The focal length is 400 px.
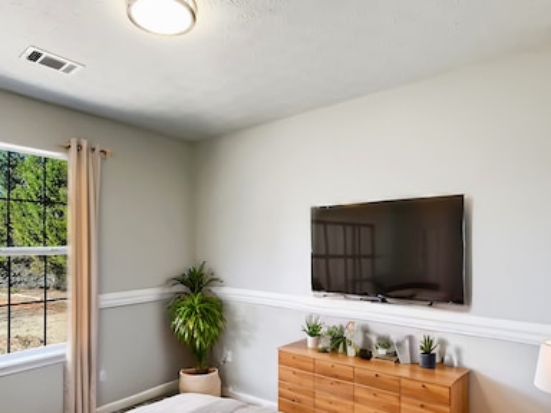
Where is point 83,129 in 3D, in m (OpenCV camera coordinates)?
(-1.71, -0.67, 3.49)

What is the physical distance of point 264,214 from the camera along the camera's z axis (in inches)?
153

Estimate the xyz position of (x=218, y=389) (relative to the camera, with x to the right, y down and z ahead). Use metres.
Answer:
(-0.58, 1.85, 3.78)

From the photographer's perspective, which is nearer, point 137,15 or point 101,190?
point 137,15

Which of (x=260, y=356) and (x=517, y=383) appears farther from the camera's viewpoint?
(x=260, y=356)

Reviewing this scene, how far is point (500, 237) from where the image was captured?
8.91 ft

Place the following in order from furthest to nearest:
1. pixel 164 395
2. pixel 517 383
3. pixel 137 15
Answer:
pixel 164 395 > pixel 517 383 > pixel 137 15

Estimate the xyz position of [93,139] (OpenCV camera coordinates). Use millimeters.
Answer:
(-1656, -589, 3564)

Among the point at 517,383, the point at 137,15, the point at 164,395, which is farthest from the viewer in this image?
the point at 164,395

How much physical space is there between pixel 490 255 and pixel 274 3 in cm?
204

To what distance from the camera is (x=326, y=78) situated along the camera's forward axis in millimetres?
3008

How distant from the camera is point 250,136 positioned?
4.08m

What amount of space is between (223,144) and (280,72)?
155cm

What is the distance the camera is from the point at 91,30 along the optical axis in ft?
7.33

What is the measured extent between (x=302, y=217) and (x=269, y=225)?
376 millimetres

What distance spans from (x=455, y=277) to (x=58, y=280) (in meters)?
3.15

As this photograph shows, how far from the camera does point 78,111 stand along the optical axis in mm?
3452

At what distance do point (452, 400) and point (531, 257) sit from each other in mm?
1016

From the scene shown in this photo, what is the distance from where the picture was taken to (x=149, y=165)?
4.04 metres

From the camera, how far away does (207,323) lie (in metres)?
3.69

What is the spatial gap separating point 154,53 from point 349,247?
199 centimetres

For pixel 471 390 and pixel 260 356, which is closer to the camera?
pixel 471 390

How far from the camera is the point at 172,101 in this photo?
331 cm
